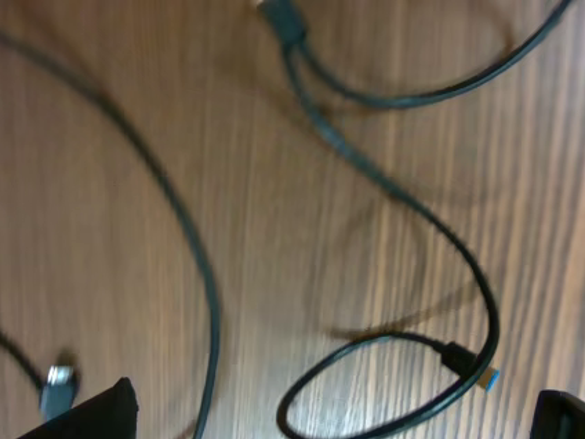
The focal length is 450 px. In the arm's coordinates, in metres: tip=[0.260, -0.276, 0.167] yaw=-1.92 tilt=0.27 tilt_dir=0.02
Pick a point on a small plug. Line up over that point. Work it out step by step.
Small plug: pixel (457, 358)
Spot straight below the gripper: (372, 253)
Gap right in the picture ≈ 0.053 m
Gap up in the picture ≈ -0.063 m
Picture right, in the arm's axes = (cos(yaw), sin(yaw)) = (cos(-1.92), sin(-1.92)) = (-0.342, -0.940)
Picture up, in the arm's axes = (-sin(yaw), cos(yaw)) = (0.940, -0.342)
Move = gap right × picture right + gap up × picture up = 0.053 × (-0.342, -0.940) + (-0.063) × (0.940, -0.342) = (-0.077, -0.028) m
New position = tip + move = (0.260, -0.276) + (-0.077, -0.028) = (0.183, -0.304) m
Distance to move = √((-0.077)² + (-0.028)²) = 0.082 m
Lined up already (within 0.02 m)? 0.082 ≥ 0.02, so no
